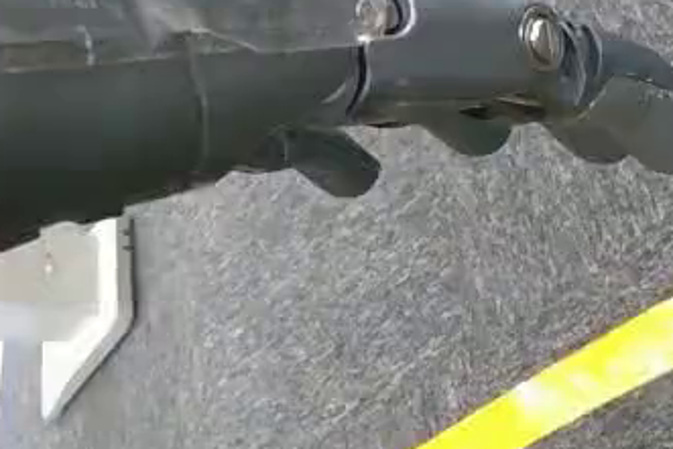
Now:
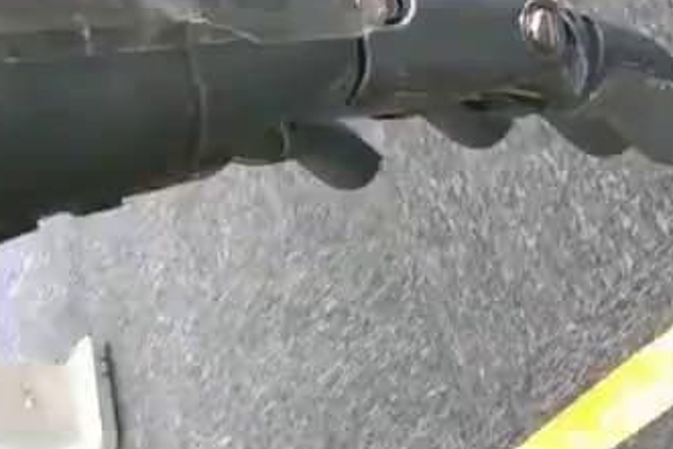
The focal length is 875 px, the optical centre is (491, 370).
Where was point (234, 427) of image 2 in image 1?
[248, 320]
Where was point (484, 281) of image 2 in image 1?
[513, 210]
